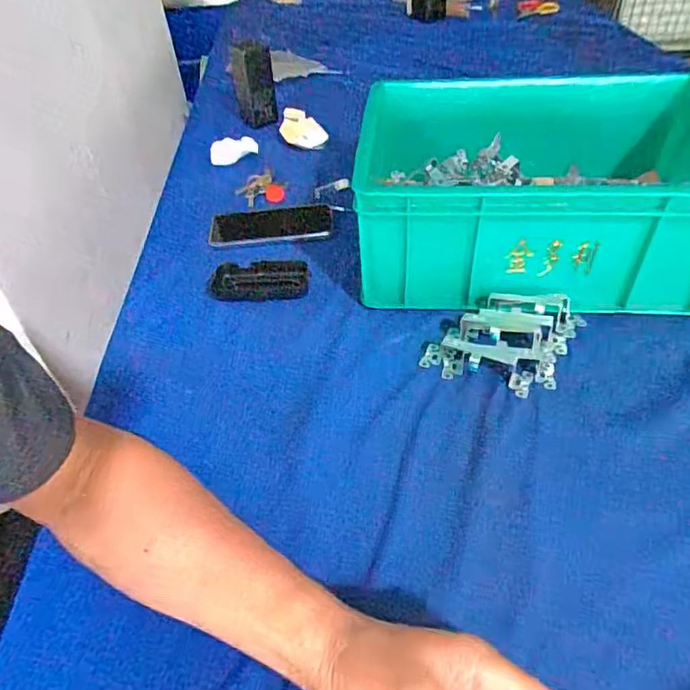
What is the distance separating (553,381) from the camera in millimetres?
508

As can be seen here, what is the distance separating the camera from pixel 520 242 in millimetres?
520

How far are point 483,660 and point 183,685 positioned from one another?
0.204 meters

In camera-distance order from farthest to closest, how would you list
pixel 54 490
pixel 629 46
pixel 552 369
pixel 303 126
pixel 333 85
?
pixel 629 46 > pixel 333 85 > pixel 303 126 > pixel 552 369 > pixel 54 490

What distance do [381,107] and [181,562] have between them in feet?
2.156

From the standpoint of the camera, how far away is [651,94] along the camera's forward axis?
2.159 feet

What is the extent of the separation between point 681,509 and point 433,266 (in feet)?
1.003

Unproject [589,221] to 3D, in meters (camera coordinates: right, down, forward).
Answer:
(0.226, -0.114, 0.494)

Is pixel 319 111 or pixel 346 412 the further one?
pixel 319 111

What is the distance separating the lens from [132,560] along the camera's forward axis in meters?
0.355

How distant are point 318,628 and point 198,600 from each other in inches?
3.48

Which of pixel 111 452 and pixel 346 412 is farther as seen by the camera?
pixel 346 412

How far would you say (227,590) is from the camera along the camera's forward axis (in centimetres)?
33.1

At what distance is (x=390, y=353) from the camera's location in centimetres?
55.7

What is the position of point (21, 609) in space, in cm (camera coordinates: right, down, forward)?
(-21.9, 17.9, 36.1)

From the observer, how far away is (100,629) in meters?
0.366

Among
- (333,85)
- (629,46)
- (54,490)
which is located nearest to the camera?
(54,490)

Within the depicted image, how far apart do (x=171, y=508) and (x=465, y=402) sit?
280 millimetres

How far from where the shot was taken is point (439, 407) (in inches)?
20.23

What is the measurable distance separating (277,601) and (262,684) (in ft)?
0.263

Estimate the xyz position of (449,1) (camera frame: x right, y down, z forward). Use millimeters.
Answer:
(287, -947, 1469)

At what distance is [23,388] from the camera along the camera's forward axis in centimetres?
30.5
